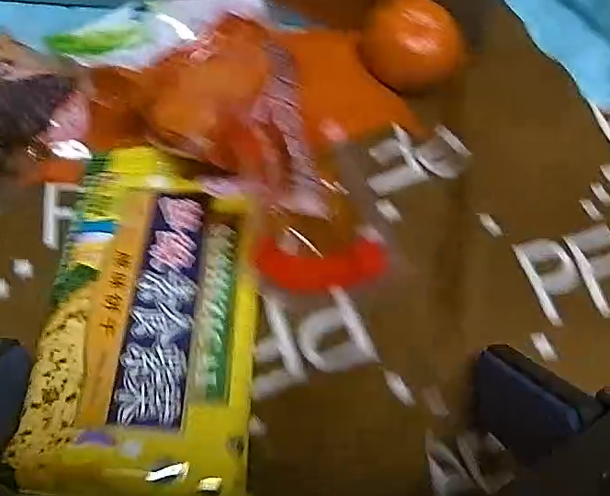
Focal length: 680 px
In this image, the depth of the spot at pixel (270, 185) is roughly 18.1 cm.
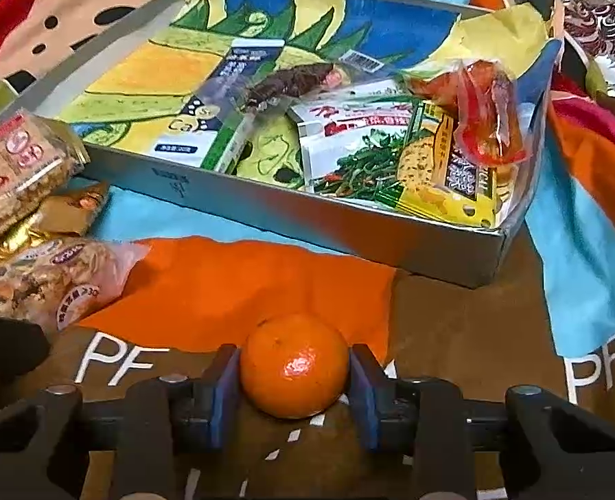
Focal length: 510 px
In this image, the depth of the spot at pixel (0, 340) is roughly 13.4 cm.
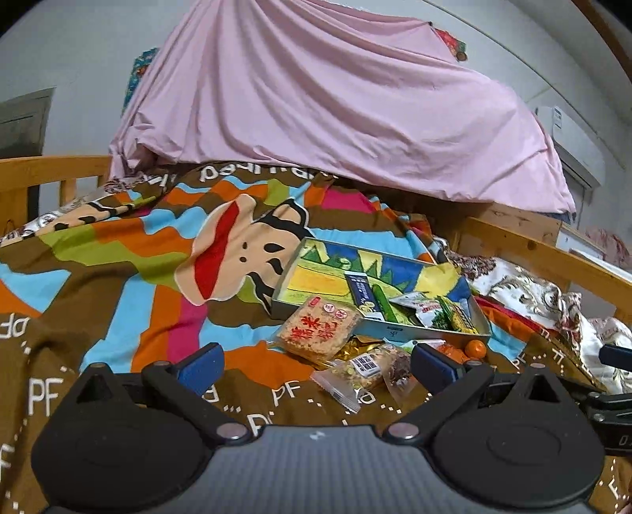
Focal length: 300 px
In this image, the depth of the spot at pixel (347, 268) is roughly 61.1 cm.
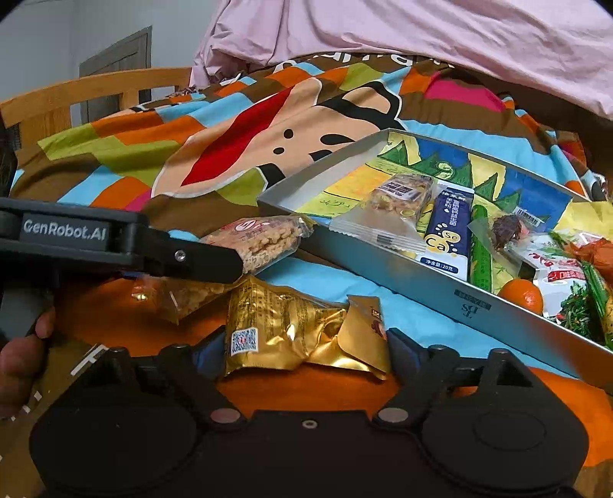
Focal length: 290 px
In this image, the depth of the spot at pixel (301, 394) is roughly 12.3 cm.
